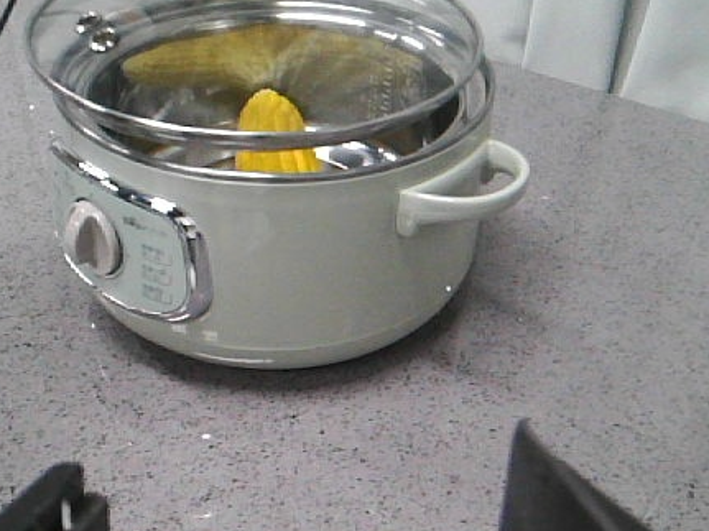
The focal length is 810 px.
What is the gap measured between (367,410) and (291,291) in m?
0.085

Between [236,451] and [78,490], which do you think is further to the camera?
[236,451]

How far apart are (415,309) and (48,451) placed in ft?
0.661

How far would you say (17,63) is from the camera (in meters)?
0.748

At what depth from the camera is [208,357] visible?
1.378 feet

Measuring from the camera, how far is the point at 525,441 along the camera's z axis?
114mm

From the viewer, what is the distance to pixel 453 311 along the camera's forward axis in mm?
501

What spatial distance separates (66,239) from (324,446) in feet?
0.552

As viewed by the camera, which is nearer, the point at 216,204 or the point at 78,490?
the point at 78,490

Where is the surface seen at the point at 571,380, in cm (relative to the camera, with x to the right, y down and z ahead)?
(11.9, 6.4, 46.0)

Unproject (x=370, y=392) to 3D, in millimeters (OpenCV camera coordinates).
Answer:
(9, 69, 441)

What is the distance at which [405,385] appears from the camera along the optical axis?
1.464ft

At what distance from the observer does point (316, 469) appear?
1.300ft

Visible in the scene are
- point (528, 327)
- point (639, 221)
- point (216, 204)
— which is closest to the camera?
point (216, 204)

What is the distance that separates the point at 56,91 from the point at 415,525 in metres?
0.274

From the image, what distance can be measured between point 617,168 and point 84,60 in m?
0.410

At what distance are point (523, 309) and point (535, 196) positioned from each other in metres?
0.135

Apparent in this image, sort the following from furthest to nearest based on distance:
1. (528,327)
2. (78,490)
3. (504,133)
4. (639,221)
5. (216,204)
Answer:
(504,133)
(639,221)
(528,327)
(216,204)
(78,490)

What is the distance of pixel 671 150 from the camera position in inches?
26.76

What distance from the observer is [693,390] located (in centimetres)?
46.1

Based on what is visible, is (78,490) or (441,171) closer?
(78,490)

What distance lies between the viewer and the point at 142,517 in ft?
1.202

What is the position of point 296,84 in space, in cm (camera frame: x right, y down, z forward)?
(-3.6, -11.1, 50.2)
